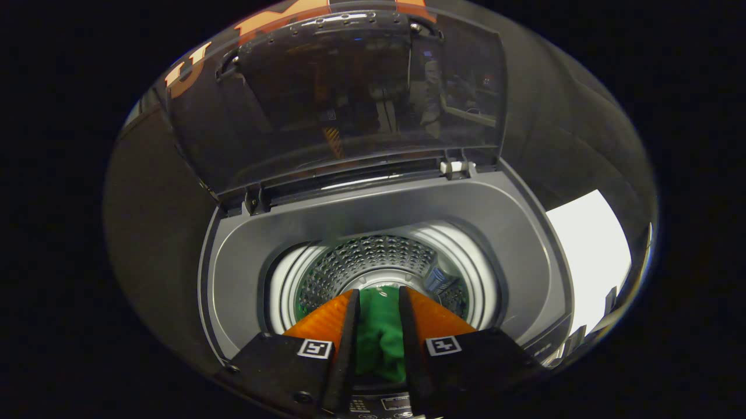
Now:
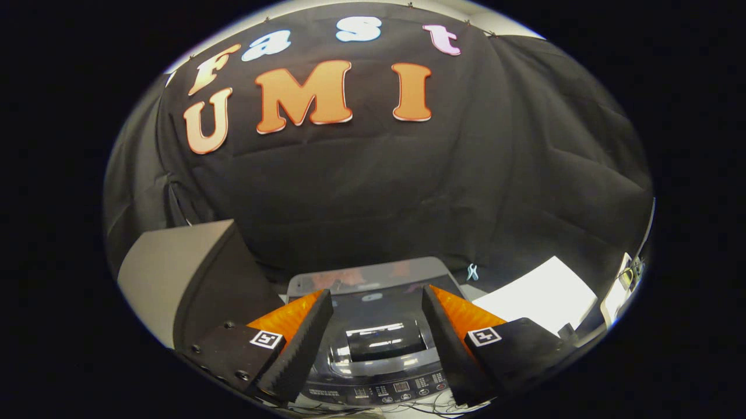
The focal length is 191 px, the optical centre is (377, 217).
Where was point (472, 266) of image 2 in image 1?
hidden
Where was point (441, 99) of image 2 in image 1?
out of view
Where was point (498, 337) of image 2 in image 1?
on the gripper
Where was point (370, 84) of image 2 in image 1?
out of view
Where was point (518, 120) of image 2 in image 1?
out of view
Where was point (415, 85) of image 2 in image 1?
out of view
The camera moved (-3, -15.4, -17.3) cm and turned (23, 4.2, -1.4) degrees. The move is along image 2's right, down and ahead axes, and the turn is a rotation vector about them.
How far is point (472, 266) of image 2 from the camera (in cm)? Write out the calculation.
Same point in image 1: hidden, so can't triangulate
Estimated depth ≈ 114.4 cm
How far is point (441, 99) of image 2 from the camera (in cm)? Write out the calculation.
Same point in image 1: out of view, so can't triangulate
Estimated depth ≈ 64.7 cm
